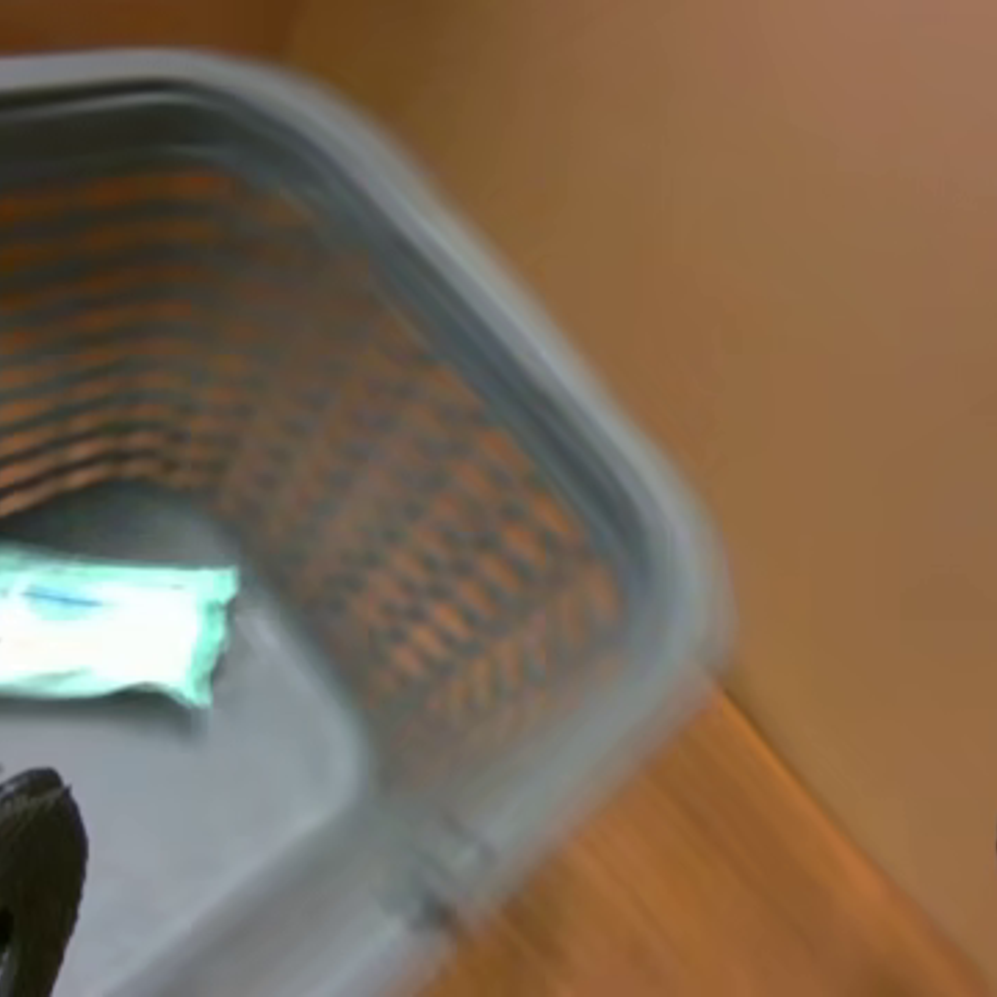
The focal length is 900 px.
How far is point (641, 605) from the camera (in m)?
0.327
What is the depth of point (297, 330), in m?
0.402
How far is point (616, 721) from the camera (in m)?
0.281
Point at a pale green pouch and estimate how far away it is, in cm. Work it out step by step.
Location: (67, 627)
Edge pixels: (71, 697), (76, 558)
Span in pixels = sqrt((76 - 71)^2 + (697 - 558)^2) = 139 px
Real span: about 7.1 cm
Distance = focal length * real span / span in pixels = 900 * 7.1 / 139 = 46.0 cm
